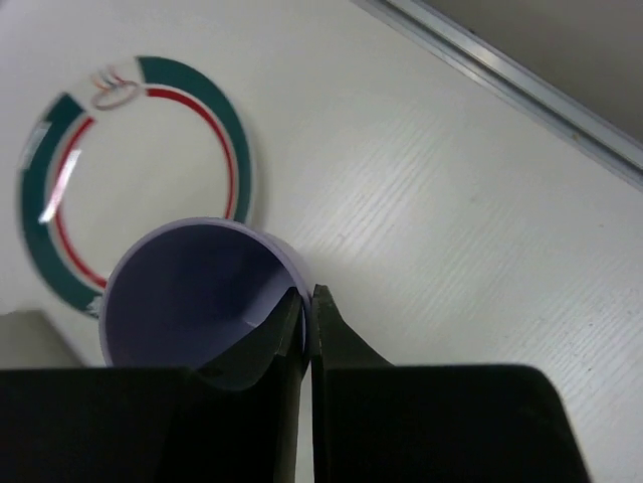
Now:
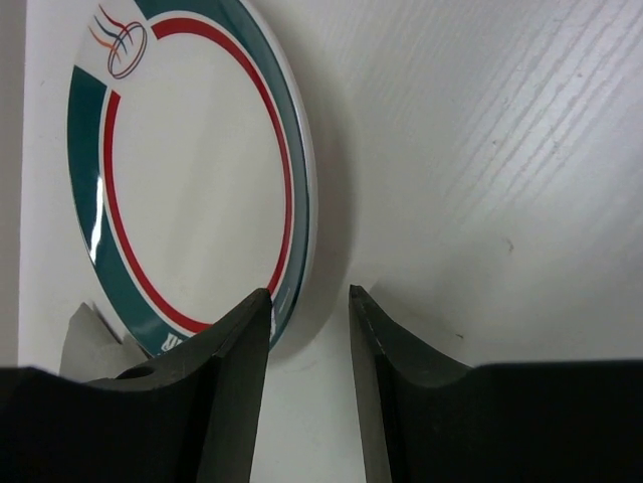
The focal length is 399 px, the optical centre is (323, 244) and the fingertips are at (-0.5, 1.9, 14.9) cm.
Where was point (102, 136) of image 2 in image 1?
[66, 142]
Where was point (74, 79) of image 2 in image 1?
[60, 101]
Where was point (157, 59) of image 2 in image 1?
[140, 107]
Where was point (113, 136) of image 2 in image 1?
[75, 144]
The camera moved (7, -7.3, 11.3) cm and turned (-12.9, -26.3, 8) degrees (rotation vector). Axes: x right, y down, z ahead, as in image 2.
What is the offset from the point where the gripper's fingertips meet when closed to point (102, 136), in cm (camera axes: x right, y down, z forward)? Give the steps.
In image 1: (66, 142)
Lens distortion: small
Without the rotation = (66, 142) rotated by (12.9, 26.3, -8) degrees = (253, 87)
Shift in x = 253 − 102 = 151 px
Pixels from centre = 253 − 323 = -70 px
Depth = (focal length × move right − pixels from centre × move ahead) / shift = (399 × 7 − (-70) × 11.3) / 151 = (2793 − (-791)) / 151 = 3584 / 151 = 23.7 cm
Right of the camera ≈ -13.3 cm
Down from the camera ≈ -6.5 cm
Offset = (right, down, depth) − fingertips = (-13.3, -6.5, 23.7) − (-0.5, 1.9, 14.9) = (-12.8, -8.4, 8.8) cm
Between the fingers? no
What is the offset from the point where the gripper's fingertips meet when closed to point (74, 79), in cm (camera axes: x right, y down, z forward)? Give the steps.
In image 1: (60, 101)
Lens distortion: small
Without the rotation = (60, 101) rotated by (12.9, 26.3, -8) degrees = (241, 50)
Shift in x = 241 − 74 = 167 px
Pixels from centre = 241 − 323 = -82 px
Depth = (focal length × move right − pixels from centre × move ahead) / shift = (399 × 7 − (-82) × 11.3) / 167 = (2793 − (-926.6)) / 167 = 3719.6 / 167 = 22.3 cm
Right of the camera ≈ -14.1 cm
Down from the camera ≈ -9.3 cm
Offset = (right, down, depth) − fingertips = (-14.1, -9.3, 22.3) − (-0.5, 1.9, 14.9) = (-13.6, -11.2, 7.4) cm
Between the fingers? no
